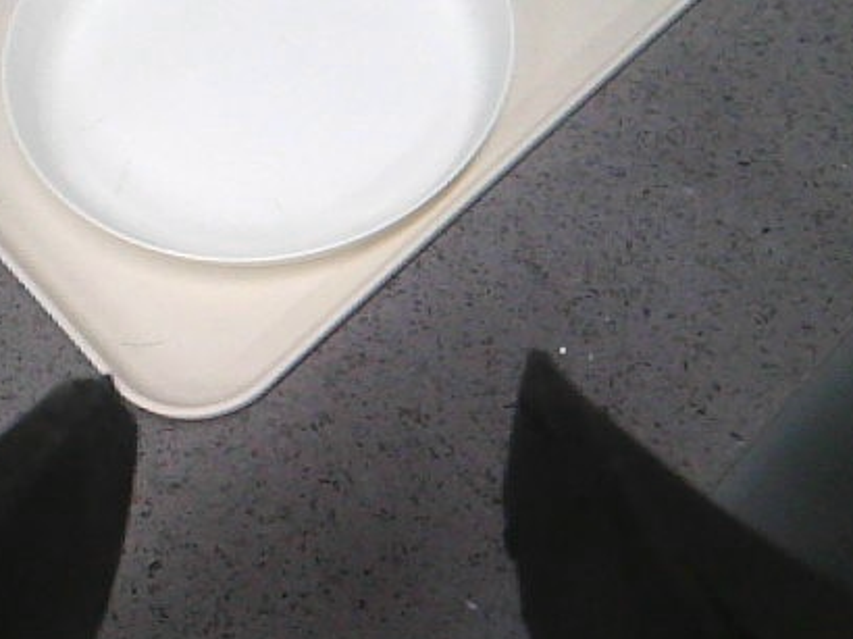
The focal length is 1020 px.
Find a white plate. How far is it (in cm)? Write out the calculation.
Pixel: (261, 55)
Edge pixels: (5, 57), (510, 57)
Apparent span = 510 - 5 = 505 px
True span ≈ 18.3 cm
Distance = focal length * true span / apparent span = 1020 * 18.3 / 505 = 37.0 cm
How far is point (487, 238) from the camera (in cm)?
34.6
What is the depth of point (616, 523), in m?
0.089
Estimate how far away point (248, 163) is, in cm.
36.2
